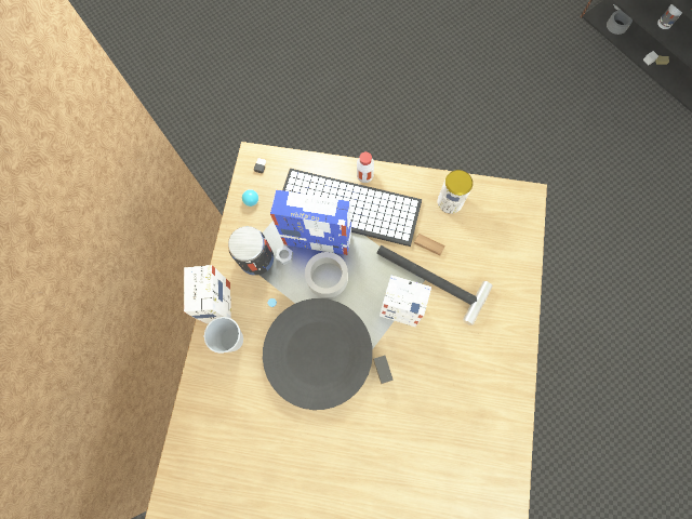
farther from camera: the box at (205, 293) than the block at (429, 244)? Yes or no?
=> No.
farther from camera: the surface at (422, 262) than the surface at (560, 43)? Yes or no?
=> No.
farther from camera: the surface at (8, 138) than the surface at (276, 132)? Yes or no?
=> No.
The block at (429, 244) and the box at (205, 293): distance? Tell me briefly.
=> ~54.8 cm
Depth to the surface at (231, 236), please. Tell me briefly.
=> 111.2 cm, roughly.
